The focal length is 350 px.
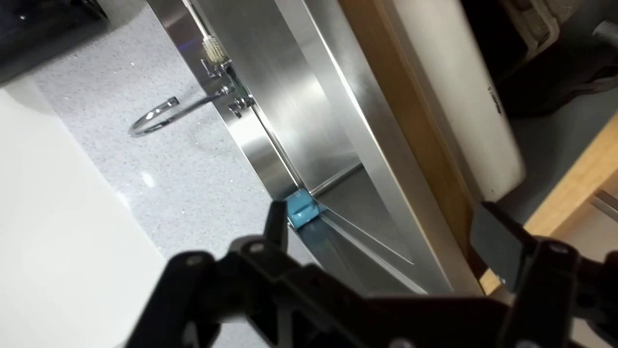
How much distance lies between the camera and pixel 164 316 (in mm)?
86

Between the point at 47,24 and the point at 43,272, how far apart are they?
649mm

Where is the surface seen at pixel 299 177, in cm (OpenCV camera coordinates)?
(-3.7, 0.7, 105.8)

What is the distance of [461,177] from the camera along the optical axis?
1.654 feet

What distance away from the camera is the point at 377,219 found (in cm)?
79.9

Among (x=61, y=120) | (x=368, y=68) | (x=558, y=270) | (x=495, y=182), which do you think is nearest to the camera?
(x=558, y=270)

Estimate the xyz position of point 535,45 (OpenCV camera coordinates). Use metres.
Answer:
(0.495, -0.288, 0.786)

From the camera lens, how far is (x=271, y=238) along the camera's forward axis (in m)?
0.13

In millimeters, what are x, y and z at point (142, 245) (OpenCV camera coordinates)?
(-498, 206, 1040)

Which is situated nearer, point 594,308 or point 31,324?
point 594,308

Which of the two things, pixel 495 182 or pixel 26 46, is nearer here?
pixel 495 182

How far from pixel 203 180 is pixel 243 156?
13.6 centimetres

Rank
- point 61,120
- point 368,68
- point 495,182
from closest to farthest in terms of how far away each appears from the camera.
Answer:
1. point 368,68
2. point 495,182
3. point 61,120

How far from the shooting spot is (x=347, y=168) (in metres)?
1.00

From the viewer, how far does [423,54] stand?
478 millimetres

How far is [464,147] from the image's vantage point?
515 mm

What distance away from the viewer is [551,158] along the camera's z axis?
27.59 inches

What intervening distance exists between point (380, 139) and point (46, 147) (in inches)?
36.51

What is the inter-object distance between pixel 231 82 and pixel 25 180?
0.59 metres

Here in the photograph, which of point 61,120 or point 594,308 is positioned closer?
point 594,308

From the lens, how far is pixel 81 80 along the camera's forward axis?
3.021 ft

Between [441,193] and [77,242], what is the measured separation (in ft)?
3.23

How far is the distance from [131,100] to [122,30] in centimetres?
17.8
